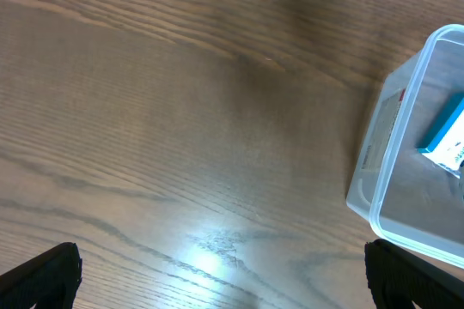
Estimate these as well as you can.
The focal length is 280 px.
Measured along the approach axis, the fingertips are short of the container at [405, 193] by 19.5 centimetres.
The left-right offset of the container at [405, 193] with respect to the end effector is 19.8 centimetres right.
